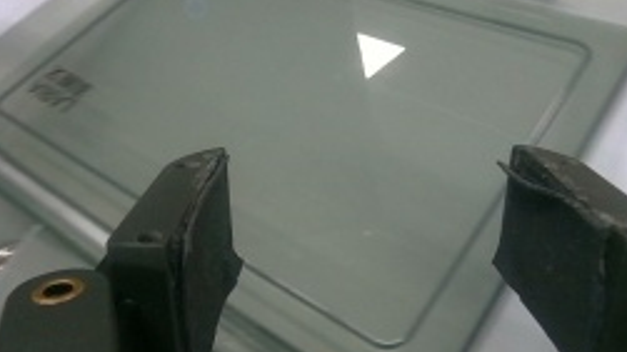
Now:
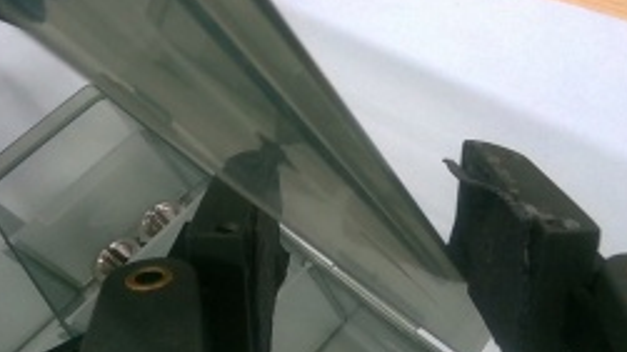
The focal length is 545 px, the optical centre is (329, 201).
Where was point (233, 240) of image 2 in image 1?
on the gripper
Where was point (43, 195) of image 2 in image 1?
out of view
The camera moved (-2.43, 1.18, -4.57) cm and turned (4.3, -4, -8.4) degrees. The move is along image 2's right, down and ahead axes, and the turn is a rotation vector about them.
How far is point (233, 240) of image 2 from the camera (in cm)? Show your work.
Same point in image 1: it moves with the camera, so can't triangulate
Depth by eye ~ 7.6 cm
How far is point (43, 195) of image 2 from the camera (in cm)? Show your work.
Same point in image 1: out of view, so can't triangulate
Depth by eye ~ 24.3 cm
